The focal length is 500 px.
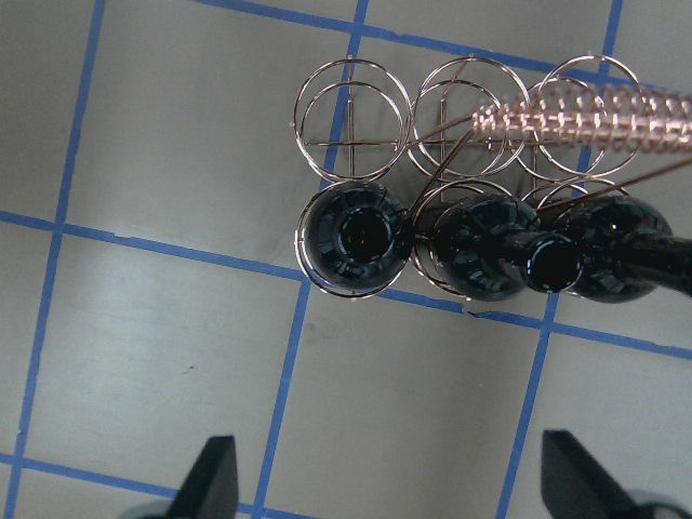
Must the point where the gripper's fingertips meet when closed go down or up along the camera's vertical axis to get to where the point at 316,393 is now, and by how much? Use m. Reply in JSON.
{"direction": "down", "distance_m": 0.074}

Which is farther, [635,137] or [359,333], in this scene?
[359,333]

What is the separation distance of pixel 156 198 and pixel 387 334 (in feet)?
0.85

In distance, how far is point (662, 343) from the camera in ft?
1.59

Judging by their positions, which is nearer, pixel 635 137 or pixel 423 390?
pixel 635 137

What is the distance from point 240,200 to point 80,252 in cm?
16.3

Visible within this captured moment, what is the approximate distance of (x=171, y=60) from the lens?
1.545 feet

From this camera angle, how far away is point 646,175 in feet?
1.55

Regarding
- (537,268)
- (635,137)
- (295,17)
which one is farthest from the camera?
(295,17)

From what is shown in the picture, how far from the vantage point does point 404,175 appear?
47.6cm

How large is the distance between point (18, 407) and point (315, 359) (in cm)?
29.8

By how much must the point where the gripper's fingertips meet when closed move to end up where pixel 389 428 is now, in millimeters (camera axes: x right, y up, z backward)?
(26, -109, -332)

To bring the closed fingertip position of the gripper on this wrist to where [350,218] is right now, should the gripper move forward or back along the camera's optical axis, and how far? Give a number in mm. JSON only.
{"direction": "forward", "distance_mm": 72}

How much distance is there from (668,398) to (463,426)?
8.03 inches

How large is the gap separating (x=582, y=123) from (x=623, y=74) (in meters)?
0.38

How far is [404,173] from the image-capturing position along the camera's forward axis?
476 mm

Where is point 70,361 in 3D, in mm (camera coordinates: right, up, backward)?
(-276, -103, -488)

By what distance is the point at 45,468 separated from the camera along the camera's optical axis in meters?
0.49

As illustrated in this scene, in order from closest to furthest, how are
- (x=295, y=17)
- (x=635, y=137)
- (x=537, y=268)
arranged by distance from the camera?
(x=635, y=137) < (x=537, y=268) < (x=295, y=17)

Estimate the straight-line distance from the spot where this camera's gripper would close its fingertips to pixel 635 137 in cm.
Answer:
13.1

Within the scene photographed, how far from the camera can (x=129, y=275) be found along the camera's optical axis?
483 mm

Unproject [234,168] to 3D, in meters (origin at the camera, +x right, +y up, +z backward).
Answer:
(-0.113, 0.084, -0.477)

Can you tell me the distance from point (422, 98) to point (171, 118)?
0.24 metres

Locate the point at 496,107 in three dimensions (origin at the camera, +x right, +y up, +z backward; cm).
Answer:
(4.9, 5.1, -17.0)

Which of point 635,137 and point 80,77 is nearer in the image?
point 635,137

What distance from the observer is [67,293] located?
0.48 meters

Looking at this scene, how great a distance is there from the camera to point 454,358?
1.598 ft
